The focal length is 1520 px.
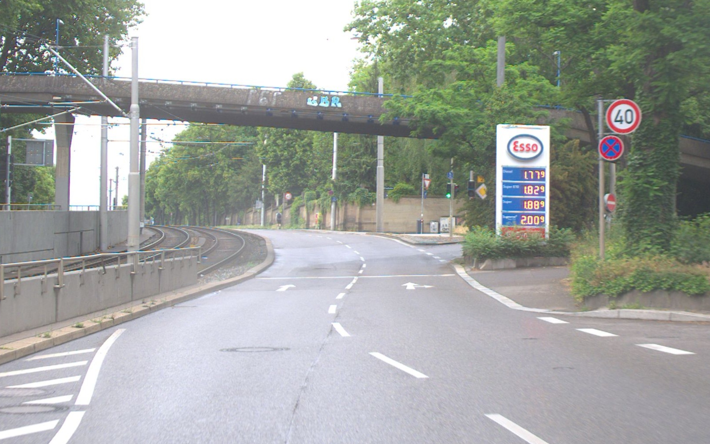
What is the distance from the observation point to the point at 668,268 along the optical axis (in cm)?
2504

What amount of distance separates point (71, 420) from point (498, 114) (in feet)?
139

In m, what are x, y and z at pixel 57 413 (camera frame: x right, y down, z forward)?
(-2.41, 1.54, 12.25)

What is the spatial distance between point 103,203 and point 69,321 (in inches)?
1875

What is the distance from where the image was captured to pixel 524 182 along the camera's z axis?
50.8m

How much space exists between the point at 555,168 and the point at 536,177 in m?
0.70

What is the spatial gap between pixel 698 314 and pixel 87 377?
1068cm

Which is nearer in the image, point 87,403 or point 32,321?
point 87,403

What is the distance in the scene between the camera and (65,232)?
58.1 m

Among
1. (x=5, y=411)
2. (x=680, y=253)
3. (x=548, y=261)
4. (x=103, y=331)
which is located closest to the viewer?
(x=5, y=411)

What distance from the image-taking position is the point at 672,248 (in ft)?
86.2

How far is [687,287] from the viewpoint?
2333 cm

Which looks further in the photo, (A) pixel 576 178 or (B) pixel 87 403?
(A) pixel 576 178

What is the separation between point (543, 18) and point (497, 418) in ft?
87.7

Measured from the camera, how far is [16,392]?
1399 centimetres

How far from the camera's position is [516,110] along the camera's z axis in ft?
171

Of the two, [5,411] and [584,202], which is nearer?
[5,411]

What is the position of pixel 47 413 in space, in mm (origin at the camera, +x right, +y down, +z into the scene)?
(-2501, 1547, 12280)

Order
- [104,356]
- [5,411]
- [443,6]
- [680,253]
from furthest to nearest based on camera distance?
1. [443,6]
2. [680,253]
3. [104,356]
4. [5,411]

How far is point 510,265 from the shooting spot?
48864 mm

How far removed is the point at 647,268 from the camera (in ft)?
81.5

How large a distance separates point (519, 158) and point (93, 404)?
3882 centimetres

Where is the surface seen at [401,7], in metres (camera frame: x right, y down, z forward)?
(1.92, -8.88, 63.28)
